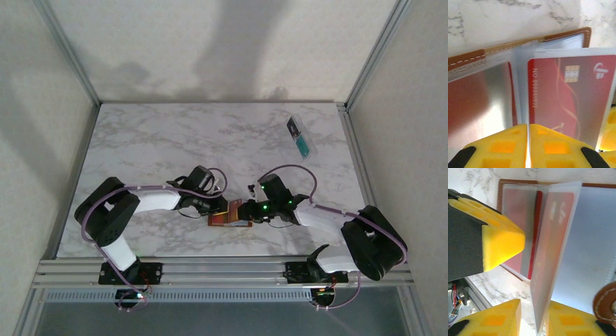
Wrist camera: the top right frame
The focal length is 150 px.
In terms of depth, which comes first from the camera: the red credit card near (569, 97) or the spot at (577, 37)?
the red credit card near (569, 97)

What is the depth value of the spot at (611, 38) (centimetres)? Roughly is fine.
about 19 centimetres

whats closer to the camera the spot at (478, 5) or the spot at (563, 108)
the spot at (478, 5)

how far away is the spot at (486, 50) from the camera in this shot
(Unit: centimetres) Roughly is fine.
about 8 centimetres

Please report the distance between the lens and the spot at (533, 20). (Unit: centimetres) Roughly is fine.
about 9 centimetres

